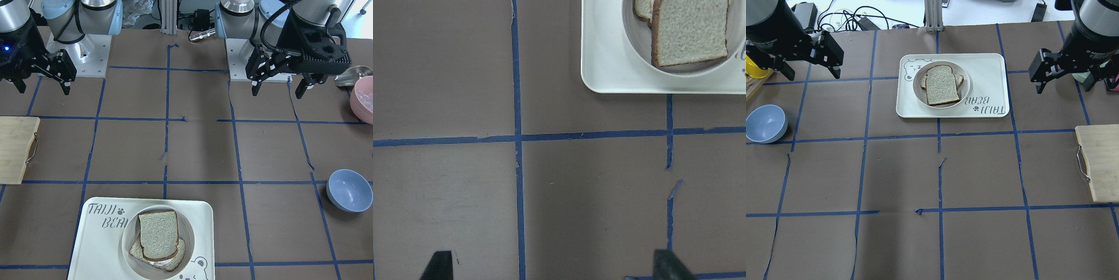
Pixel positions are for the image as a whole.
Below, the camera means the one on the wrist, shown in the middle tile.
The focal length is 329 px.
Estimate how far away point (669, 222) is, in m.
0.525
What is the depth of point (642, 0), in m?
0.495
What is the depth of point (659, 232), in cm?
52.7
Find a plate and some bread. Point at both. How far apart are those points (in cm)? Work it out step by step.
Plate: pixel (634, 41), depth: about 51.2 cm
Bread: pixel (690, 18), depth: about 47.7 cm
Gap in the image plane: about 7.3 cm
Depth gap = 51.2 - 47.7 = 3.5 cm
Straight-line distance = sqrt(gap in the image plane^2 + depth gap^2) = sqrt(7.3^2 + 3.5^2) = 8.1 cm
